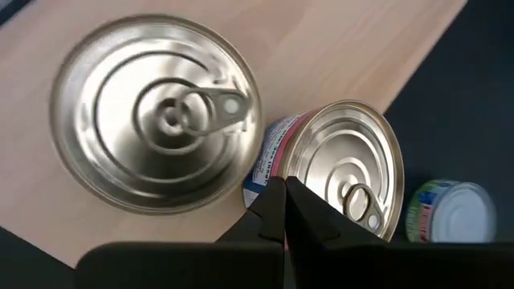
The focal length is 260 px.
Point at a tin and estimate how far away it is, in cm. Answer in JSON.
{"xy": [331, 145], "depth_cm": 12.2}
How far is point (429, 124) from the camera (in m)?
0.27
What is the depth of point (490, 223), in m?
0.26
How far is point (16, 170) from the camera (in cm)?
12.7
